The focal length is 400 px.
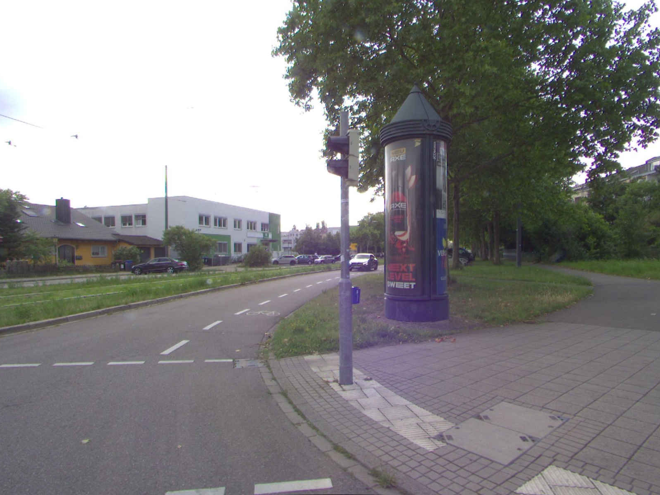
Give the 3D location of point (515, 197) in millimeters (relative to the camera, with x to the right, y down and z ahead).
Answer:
(9855, -2536, 21489)

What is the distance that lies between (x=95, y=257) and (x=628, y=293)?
48541 millimetres

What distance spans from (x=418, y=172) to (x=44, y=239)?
3537 cm

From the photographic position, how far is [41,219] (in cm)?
4329

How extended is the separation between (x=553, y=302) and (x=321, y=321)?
25.3 feet

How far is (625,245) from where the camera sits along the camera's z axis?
105ft

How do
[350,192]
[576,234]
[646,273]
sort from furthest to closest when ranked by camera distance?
[576,234] → [646,273] → [350,192]

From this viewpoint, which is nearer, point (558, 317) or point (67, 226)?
point (558, 317)

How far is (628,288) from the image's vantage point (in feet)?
53.9

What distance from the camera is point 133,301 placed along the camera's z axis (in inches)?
457

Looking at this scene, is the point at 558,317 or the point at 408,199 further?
the point at 558,317

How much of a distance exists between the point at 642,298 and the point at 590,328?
6934 millimetres

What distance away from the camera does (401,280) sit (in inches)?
366

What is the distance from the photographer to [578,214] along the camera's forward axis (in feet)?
108

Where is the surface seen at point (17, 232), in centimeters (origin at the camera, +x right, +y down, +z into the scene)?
(-2533, -116, 3318)

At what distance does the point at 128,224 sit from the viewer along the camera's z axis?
5904 centimetres

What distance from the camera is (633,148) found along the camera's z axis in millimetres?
12609

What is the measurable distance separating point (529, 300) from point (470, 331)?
5.17 m

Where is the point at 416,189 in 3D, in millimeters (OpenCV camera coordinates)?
(1934, -1247, 9115)

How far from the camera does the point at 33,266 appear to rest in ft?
104

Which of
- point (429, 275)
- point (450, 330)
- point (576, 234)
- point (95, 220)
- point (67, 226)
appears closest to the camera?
point (450, 330)

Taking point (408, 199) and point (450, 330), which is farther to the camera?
point (408, 199)

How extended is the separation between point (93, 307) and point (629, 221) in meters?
36.5
